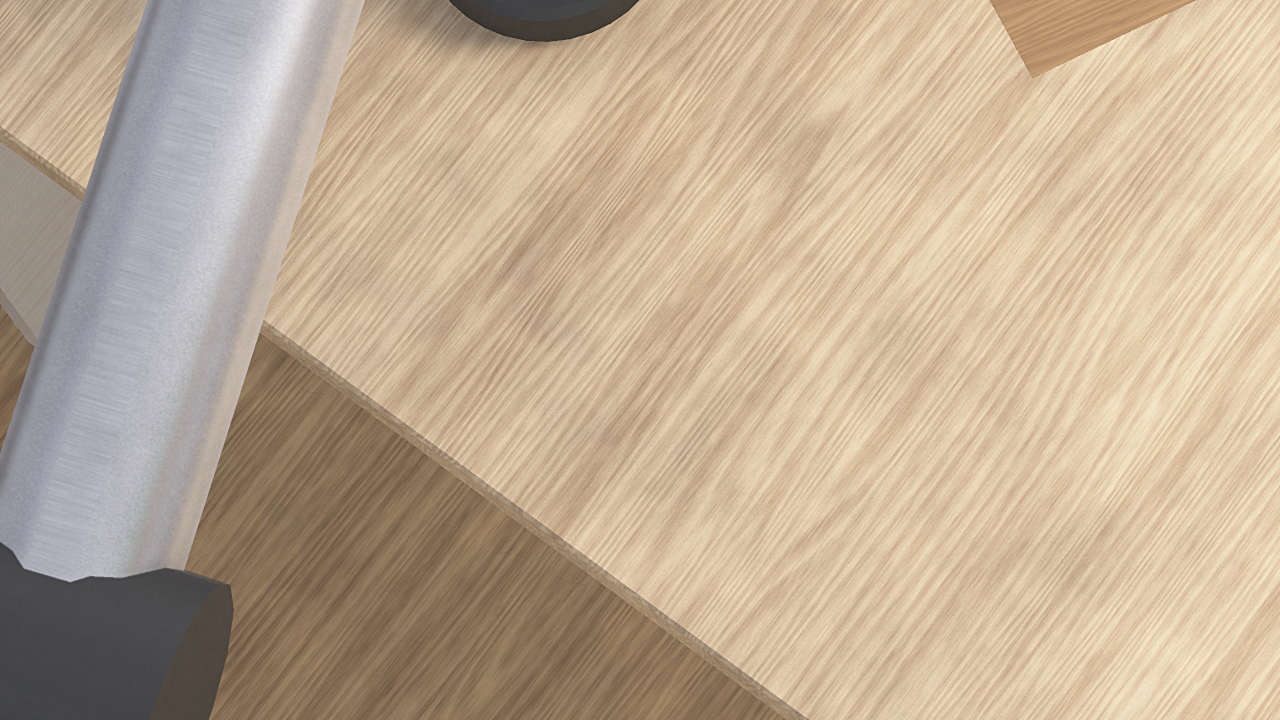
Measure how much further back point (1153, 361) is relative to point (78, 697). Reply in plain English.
51 centimeters, approximately.
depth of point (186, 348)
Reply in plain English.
Depth: 115 centimeters.
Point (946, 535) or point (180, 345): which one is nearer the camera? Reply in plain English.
Point (180, 345) is nearer the lens.
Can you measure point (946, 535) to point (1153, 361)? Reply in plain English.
It's about 12 centimeters.
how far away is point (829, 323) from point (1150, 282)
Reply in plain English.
Roughly 14 centimeters.
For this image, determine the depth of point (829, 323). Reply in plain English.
I'd estimate 165 centimeters.
